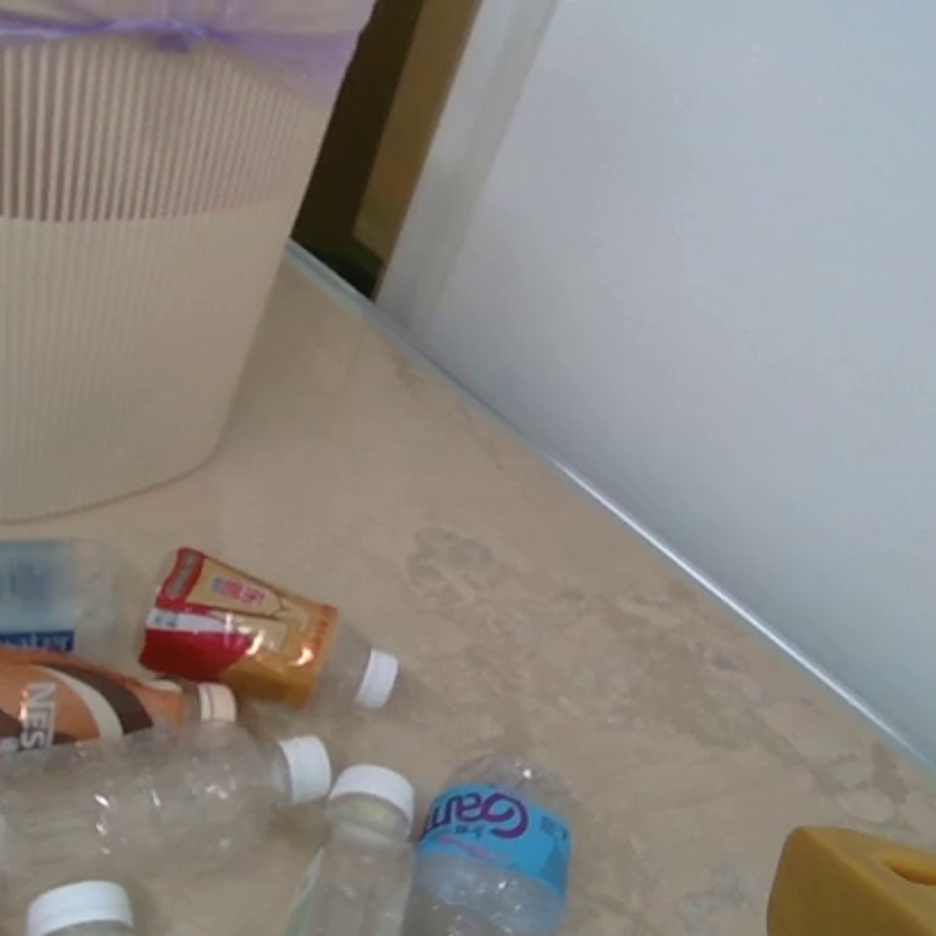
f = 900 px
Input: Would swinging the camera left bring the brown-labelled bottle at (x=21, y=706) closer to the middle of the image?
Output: yes
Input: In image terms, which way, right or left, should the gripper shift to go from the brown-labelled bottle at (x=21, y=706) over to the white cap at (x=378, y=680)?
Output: right
